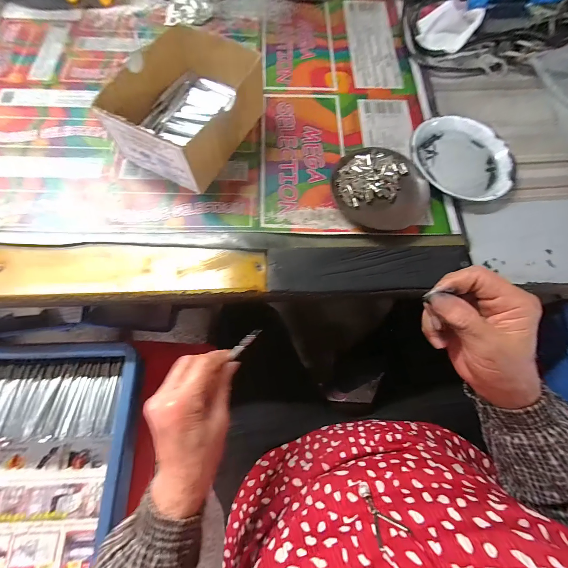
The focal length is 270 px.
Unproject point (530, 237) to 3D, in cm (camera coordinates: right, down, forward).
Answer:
(34.3, -6.5, 36.9)

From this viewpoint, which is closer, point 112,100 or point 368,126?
point 112,100

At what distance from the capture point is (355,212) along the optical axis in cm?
31.1

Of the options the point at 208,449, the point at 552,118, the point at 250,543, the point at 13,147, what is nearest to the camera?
the point at 208,449

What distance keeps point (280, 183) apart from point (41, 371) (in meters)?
0.401

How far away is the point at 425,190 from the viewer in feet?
1.033

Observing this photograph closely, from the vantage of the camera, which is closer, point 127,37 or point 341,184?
point 341,184

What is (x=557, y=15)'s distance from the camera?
0.445 meters

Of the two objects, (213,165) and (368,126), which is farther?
(368,126)

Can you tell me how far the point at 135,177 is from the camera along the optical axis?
326 millimetres

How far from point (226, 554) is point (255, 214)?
16.89 inches

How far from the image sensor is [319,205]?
322 mm

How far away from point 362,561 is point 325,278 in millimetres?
229

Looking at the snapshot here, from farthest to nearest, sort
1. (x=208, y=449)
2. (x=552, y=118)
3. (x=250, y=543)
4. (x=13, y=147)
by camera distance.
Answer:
(x=552, y=118), (x=13, y=147), (x=250, y=543), (x=208, y=449)

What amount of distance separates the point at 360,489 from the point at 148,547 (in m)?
0.179

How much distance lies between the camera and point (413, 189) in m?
0.319

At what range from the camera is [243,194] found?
0.321 metres

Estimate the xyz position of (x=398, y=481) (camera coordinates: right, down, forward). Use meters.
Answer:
(0.106, 0.182, 0.245)

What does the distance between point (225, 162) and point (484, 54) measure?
0.460m

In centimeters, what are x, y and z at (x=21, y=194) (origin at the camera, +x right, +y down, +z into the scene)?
(-30.7, -10.5, 31.0)

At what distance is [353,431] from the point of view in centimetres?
33.4

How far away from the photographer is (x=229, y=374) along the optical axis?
262mm

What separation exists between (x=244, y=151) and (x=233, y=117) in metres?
0.049
